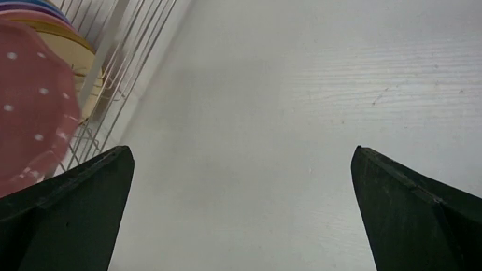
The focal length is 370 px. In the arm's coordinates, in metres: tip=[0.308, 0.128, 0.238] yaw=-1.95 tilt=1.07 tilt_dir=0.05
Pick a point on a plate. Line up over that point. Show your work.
Plate: pixel (11, 107)
Going straight down, the gripper lands at: (399, 136)
Error right in the image ~ -0.294 m
Error up in the image ~ 0.028 m
Image right, in the arm's axes = (cos(yaw), sin(yaw)) = (cos(-1.95), sin(-1.95)) = (-0.370, -0.929)
Image up, in the arm's axes = (-sin(yaw), cos(yaw)) = (0.929, -0.370)
Move = error right * image right + error up * image up = -0.294 * (-0.370, -0.929) + 0.028 * (0.929, -0.370) = (0.135, 0.263) m
Goal = tip + move = (0.308, 0.128) + (0.135, 0.263) = (0.443, 0.391) m
Distance to move = sqrt(0.135**2 + 0.263**2) = 0.296 m
Lined up before the move (within 0.02 m)? 0.296 >= 0.02, so no
